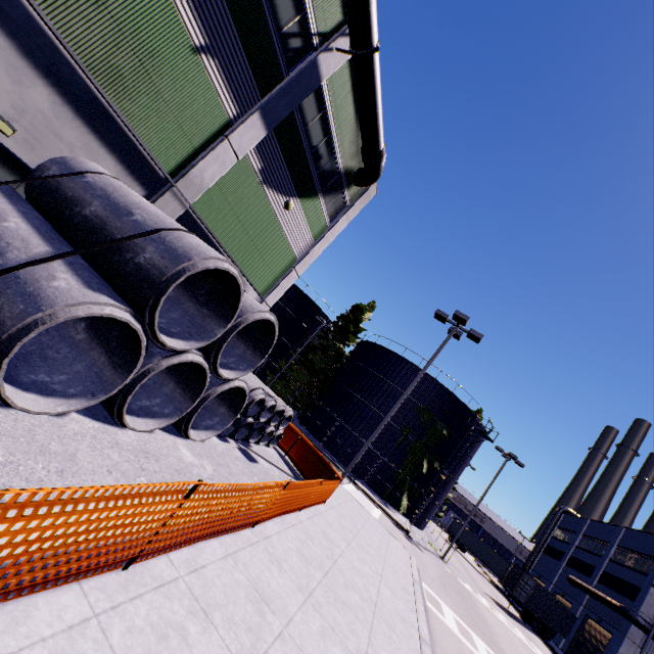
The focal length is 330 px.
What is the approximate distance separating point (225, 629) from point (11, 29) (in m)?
11.5

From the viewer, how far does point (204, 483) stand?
3.85 metres

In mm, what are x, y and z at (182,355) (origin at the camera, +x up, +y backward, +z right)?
(-563, -6547, -2895)

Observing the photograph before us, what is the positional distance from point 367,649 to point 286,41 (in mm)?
16723

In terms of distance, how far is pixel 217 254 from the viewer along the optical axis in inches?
237

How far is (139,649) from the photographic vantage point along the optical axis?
9.50 ft

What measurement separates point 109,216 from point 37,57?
455 centimetres

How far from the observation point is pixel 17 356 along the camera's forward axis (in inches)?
220

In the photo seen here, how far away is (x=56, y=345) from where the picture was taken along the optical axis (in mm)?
6148

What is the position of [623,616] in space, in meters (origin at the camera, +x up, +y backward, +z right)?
(-26.02, -29.38, 26.67)

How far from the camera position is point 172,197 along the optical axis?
36.1 feet

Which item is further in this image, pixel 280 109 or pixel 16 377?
pixel 280 109

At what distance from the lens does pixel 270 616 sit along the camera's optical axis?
4.56 m

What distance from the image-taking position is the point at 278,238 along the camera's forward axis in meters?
16.4

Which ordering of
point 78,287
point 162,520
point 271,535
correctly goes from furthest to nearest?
point 271,535
point 78,287
point 162,520

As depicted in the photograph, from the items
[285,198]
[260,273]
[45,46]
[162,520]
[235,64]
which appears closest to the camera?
[162,520]

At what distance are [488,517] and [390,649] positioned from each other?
8335 centimetres

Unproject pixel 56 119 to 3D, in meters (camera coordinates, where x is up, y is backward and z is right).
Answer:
(5.09, -8.01, -6.62)

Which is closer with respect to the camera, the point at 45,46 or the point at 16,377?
the point at 16,377

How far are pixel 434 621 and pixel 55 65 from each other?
19.0 m

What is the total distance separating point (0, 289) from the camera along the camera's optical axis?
4.46 m

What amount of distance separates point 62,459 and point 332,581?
5.83m

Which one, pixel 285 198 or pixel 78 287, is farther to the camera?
pixel 285 198
